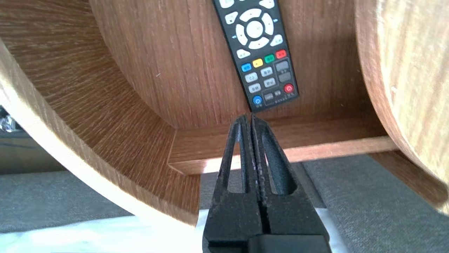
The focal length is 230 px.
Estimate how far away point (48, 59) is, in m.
0.127
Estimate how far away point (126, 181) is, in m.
0.137
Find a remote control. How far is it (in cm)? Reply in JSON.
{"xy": [257, 52], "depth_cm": 19.4}
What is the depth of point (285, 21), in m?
0.200
